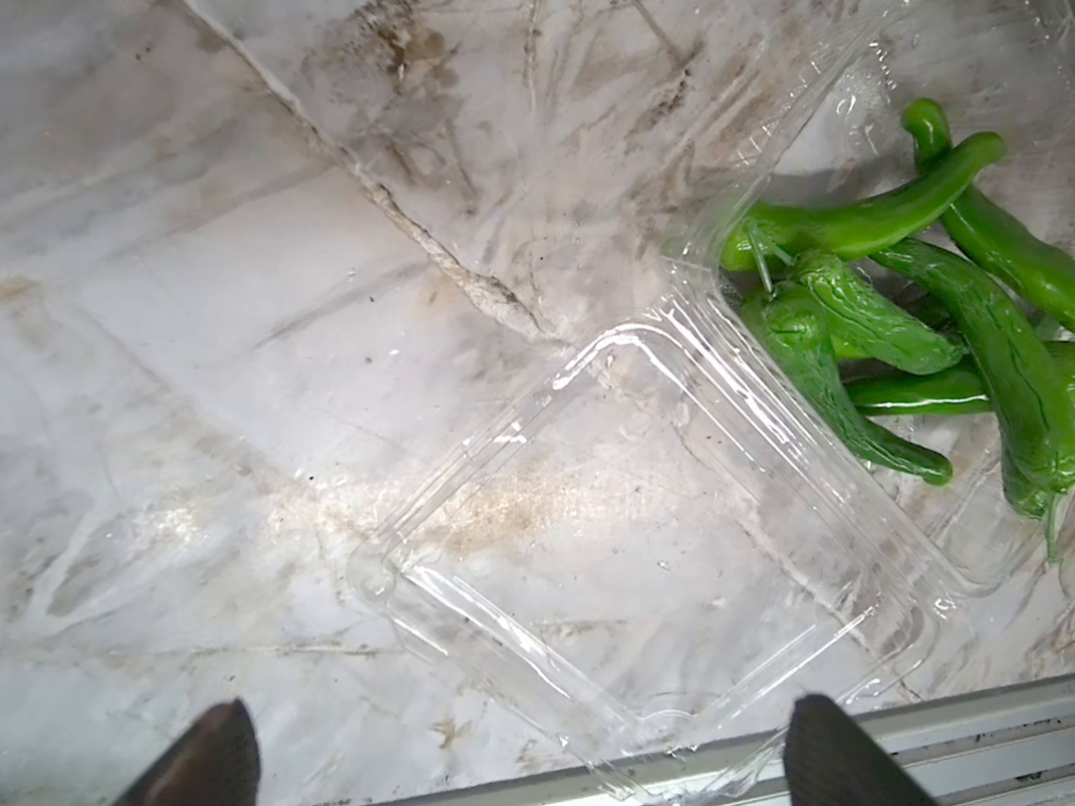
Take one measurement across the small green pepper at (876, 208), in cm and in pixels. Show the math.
Physical size ≈ 9.2 cm
Edge pixels: (720, 258), (972, 178)
Size in pixels = √((972 − 720)² + (258 − 178)²) = 264 px
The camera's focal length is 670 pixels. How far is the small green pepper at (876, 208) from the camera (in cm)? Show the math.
Depth = focal length × physical size ÷ size in pixels = 670 × 9.2 ÷ 264 = 23.3 cm
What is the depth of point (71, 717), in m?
0.210
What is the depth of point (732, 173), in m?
0.234
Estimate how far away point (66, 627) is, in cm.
20.4
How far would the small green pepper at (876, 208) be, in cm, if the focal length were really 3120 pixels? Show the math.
Depth = focal length × physical size ÷ size in pixels = 3120 × 9.2 ÷ 264 = 108.7 cm
